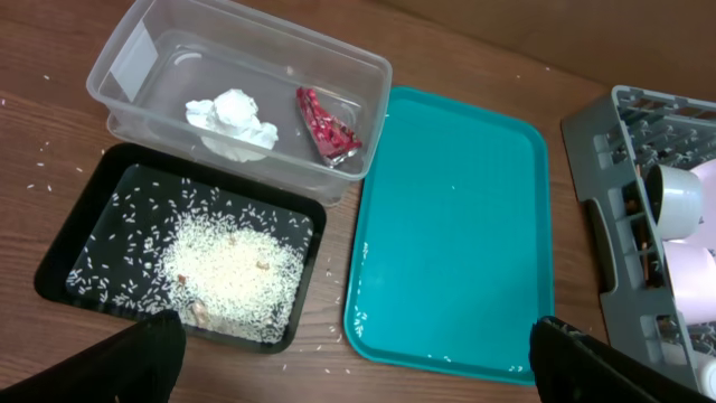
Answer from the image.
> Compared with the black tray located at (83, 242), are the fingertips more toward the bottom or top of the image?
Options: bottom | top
bottom
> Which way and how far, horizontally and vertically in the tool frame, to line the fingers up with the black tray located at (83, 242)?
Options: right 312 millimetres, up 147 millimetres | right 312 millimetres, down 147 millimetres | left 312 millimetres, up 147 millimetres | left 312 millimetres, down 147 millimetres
left 312 millimetres, down 147 millimetres
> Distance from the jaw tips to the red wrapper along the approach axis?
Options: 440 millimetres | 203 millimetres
440 millimetres
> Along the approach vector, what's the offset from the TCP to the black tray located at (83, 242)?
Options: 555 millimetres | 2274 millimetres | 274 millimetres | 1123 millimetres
274 millimetres
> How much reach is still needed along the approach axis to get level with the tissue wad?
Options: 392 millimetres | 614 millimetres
392 millimetres
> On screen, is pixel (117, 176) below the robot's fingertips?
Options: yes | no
no
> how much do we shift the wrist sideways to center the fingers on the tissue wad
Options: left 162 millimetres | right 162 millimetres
left 162 millimetres
